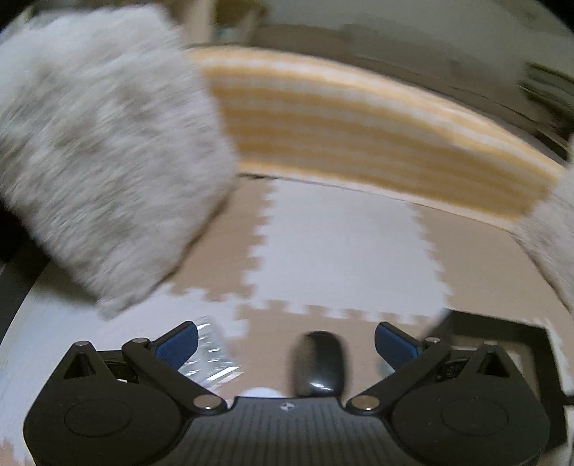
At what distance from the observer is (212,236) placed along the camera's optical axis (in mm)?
377

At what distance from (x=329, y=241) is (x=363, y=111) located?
22.3 cm

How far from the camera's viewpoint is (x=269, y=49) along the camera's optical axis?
3.547ft

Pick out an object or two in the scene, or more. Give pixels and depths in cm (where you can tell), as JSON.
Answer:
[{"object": "black oval case", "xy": [318, 362], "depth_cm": 23.3}, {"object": "clear pack", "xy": [208, 351]}, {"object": "black box", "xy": [502, 333], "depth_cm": 24.7}]

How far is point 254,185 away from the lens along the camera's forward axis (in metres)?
0.48

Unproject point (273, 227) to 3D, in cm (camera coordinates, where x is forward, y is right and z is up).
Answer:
(40.5, -1.8, 5.1)

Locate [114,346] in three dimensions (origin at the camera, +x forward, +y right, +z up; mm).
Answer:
(241, -189, -94)

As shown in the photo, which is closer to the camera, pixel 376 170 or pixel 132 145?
pixel 132 145

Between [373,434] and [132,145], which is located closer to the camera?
[373,434]

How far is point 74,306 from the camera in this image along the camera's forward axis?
10.29 inches

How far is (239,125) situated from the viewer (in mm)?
431

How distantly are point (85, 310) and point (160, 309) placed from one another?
0.352 ft

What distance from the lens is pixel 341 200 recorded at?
0.48m

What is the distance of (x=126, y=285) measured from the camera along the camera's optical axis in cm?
26.0

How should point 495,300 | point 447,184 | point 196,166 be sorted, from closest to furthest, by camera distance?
point 196,166 → point 495,300 → point 447,184

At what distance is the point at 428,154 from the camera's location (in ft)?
1.35

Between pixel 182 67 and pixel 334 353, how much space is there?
1.308ft

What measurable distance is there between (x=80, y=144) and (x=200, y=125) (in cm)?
17.4
